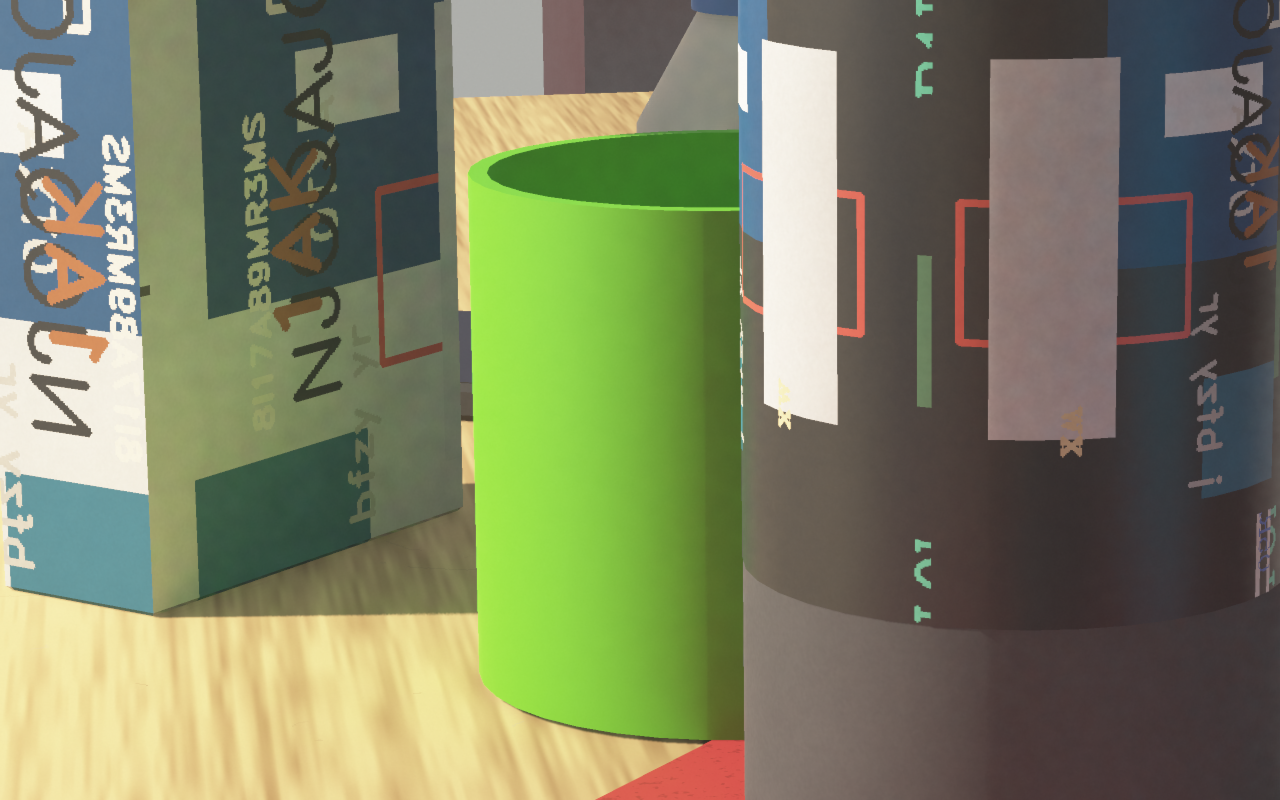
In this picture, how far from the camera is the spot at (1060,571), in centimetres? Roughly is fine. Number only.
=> 51
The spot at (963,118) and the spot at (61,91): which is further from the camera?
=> spot at (61,91)
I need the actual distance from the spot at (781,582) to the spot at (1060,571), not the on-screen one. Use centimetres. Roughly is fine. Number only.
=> 4
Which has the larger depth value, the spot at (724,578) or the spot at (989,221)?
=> spot at (724,578)
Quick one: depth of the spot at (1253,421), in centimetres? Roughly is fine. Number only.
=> 51
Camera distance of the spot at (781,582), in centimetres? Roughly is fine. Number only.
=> 53
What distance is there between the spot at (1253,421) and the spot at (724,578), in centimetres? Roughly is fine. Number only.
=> 10
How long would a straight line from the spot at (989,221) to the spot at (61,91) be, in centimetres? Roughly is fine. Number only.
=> 22
